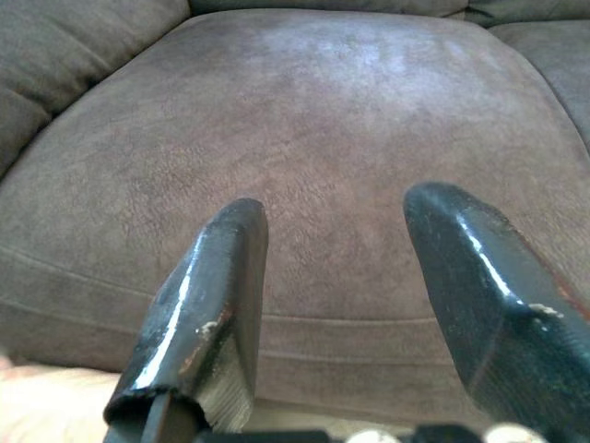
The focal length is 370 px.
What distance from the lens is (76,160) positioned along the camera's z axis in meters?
0.298

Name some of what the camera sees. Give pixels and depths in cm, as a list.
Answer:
- seat cushion [350, 111]: 31.2 cm

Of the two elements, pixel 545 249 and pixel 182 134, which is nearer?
pixel 545 249

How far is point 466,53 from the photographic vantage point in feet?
1.339

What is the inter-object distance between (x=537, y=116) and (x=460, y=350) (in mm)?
334

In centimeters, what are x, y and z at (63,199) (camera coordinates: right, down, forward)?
(-17.2, -1.2, 28.0)

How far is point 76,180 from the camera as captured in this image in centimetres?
28.7

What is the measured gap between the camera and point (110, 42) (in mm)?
416

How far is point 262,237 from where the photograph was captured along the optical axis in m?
0.088

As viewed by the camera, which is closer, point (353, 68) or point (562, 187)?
point (562, 187)

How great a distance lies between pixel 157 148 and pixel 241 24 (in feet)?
0.913

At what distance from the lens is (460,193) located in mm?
82

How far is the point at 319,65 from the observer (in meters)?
0.368

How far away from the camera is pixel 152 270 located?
0.865 ft

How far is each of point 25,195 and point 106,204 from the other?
6.7 cm

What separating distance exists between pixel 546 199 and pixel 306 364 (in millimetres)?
214

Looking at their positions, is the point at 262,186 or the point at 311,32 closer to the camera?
the point at 262,186

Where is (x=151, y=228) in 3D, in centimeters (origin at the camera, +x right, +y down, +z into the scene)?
(-10.0, 1.0, 26.7)
